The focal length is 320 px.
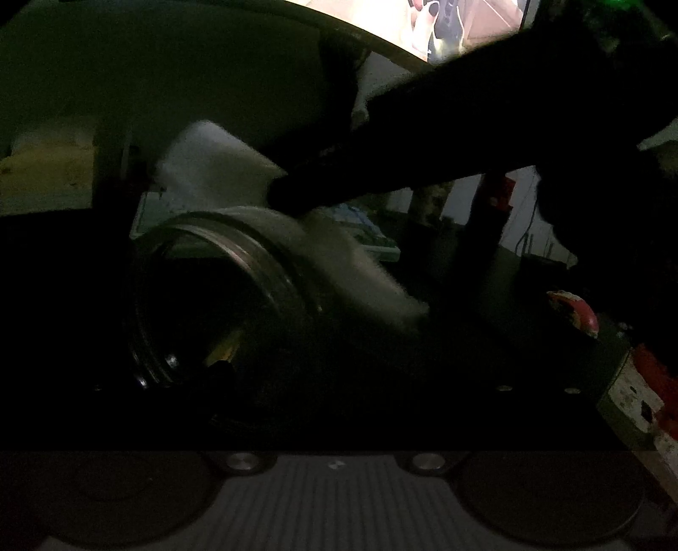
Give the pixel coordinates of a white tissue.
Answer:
(211, 169)

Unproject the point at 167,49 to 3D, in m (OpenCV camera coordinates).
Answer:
(-0.300, -0.413, 0.366)

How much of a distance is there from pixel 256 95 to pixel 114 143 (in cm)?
27.2

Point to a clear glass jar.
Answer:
[254, 258]

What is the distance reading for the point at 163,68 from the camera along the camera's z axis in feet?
1.25

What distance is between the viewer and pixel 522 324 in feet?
1.31

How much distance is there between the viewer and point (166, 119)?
17.12 inches

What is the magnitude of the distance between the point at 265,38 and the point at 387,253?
46.2 centimetres

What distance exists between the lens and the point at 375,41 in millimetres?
288

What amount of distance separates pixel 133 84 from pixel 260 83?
0.777ft

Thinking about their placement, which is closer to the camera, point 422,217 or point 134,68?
point 134,68

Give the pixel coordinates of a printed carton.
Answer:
[636,402]

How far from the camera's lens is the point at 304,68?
51.1 centimetres

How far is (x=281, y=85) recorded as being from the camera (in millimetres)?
509

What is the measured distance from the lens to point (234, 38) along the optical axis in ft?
1.36

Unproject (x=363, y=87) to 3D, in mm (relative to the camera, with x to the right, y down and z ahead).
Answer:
(42, -433, 582)

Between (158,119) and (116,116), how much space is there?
0.08 m

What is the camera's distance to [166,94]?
1.350 feet

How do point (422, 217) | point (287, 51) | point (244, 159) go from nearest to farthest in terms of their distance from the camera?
point (244, 159) < point (287, 51) < point (422, 217)

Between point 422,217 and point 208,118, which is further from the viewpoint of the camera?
point 422,217
